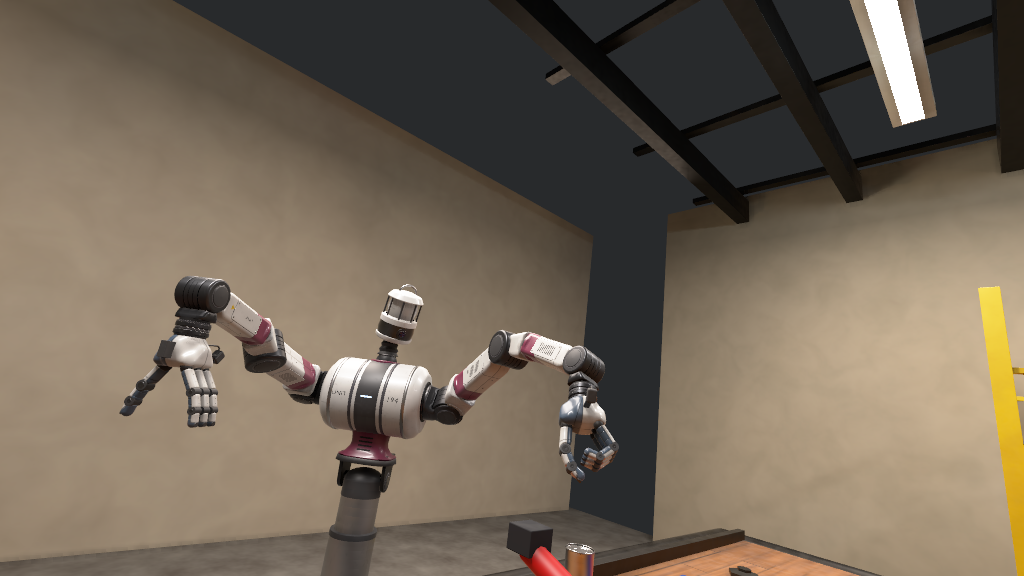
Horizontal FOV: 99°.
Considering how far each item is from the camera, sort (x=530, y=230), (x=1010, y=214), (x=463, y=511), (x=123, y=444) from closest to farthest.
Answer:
(x=123, y=444) < (x=1010, y=214) < (x=463, y=511) < (x=530, y=230)

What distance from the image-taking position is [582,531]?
526.1 centimetres

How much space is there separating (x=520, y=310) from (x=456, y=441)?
6.199 feet

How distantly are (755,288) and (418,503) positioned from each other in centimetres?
447.1

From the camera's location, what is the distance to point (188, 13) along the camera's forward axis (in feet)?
12.18

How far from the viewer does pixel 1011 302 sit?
3610 millimetres

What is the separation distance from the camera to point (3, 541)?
9.076ft

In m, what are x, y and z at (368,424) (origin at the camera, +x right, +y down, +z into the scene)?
(-0.442, 0.421, 1.359)

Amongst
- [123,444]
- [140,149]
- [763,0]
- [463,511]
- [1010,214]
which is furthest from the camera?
[463,511]

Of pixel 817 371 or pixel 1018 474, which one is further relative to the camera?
pixel 817 371

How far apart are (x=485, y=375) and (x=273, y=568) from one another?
3072mm

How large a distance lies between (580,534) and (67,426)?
4775 millimetres

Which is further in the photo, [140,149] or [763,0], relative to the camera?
[140,149]

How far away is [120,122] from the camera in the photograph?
3.35 meters

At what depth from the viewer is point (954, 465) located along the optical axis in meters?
3.60

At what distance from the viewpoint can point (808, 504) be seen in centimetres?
422.0

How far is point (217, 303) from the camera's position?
883 millimetres

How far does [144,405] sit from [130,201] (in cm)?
153.9

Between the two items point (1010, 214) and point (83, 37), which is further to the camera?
point (1010, 214)

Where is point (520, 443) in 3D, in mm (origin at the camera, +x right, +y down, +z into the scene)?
(112, 2043, 5791)

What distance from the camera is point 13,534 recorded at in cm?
279.7

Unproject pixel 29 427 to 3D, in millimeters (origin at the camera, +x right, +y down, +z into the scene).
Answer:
(-3158, 913, 2886)

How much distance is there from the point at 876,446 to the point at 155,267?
6272 millimetres
